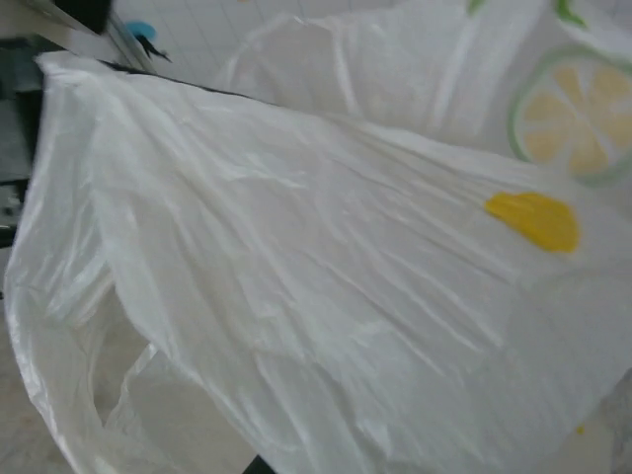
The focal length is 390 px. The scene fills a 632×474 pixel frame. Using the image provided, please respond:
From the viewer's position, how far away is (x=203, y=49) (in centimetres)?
72.8

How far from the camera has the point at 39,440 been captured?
1.518ft

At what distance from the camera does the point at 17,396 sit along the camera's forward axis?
513 mm

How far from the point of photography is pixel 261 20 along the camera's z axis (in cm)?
63.1

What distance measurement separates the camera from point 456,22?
26.0cm

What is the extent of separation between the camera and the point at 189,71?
791 millimetres
